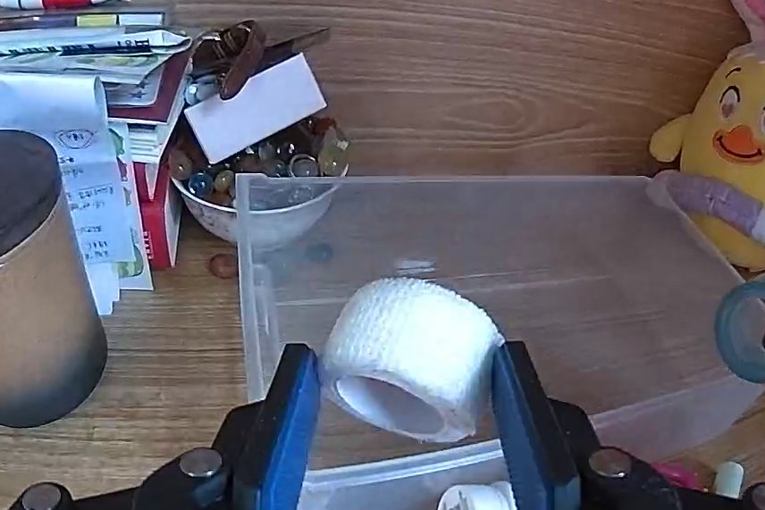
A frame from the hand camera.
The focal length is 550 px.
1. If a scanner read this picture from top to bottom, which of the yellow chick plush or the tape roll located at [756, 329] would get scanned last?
the tape roll
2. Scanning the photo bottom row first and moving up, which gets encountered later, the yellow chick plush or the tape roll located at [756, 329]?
the yellow chick plush
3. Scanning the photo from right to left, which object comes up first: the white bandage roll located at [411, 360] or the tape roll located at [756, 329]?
the tape roll
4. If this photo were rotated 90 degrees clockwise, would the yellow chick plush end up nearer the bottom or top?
bottom
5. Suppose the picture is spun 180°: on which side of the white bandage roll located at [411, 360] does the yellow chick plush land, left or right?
left
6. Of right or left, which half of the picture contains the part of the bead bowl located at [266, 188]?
left
